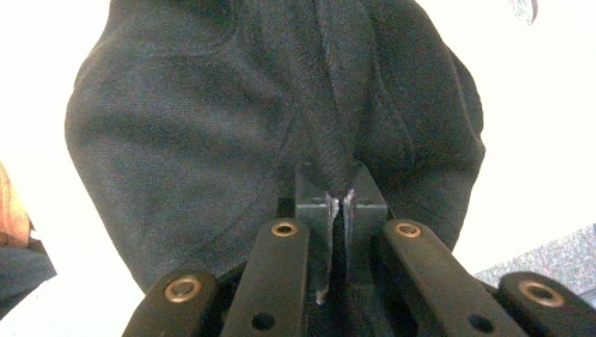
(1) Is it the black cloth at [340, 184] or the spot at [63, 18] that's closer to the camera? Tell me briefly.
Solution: The closer one is the black cloth at [340, 184].
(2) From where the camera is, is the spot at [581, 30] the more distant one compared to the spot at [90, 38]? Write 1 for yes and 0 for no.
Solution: 1
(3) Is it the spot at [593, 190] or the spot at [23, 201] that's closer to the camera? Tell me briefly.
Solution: The spot at [23, 201], I think.
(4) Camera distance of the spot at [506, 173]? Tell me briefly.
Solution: About 32.0 centimeters.
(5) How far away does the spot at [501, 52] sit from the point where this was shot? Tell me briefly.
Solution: The depth is 30.7 centimeters.
